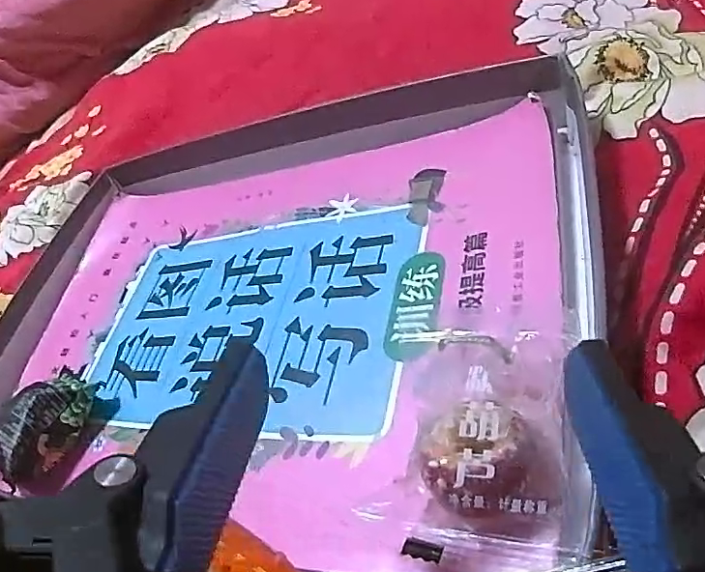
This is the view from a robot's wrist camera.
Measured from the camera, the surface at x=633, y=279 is 6.9 in away.
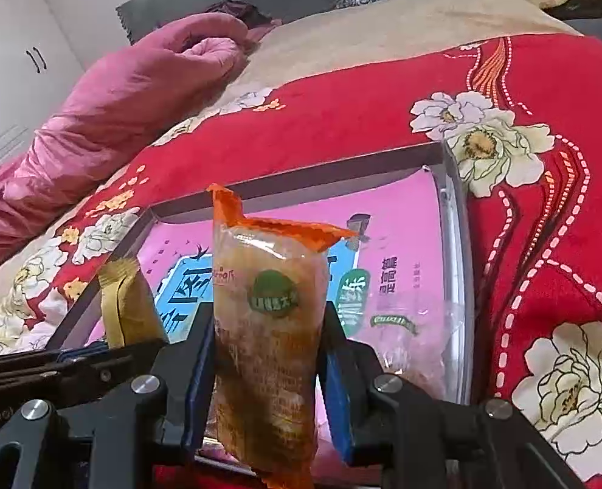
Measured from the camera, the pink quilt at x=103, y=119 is 27.7 in away.
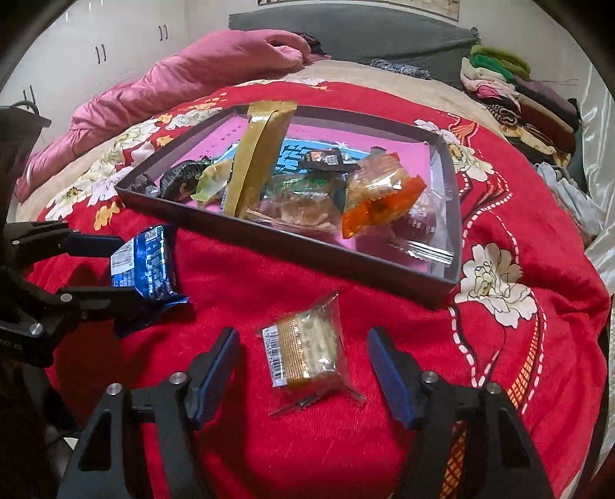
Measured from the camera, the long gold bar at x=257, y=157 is 5.4 in away.
